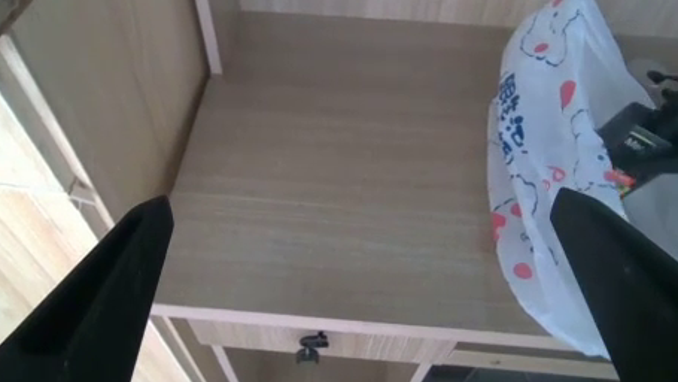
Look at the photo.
1. How far are pixel (358, 299) and pixel (674, 220) from each other?
a) 0.164m
b) 0.085m
c) 0.317m
d) 0.615m
c) 0.317m
2. Is pixel (26, 93) more remote from the camera than pixel (464, 351)?
a) No
b) Yes
a) No
3. Depth to pixel (252, 84), please.
a) 0.291m
b) 0.137m
c) 0.619m
d) 0.064m
c) 0.619m
4. what depth is pixel (260, 58) at
a) 1.657m
b) 2.647m
c) 0.649m
d) 1.037m
c) 0.649m
5. Pixel (358, 299) — depth?
a) 1.878m
b) 0.915m
c) 0.217m
d) 0.446m
d) 0.446m
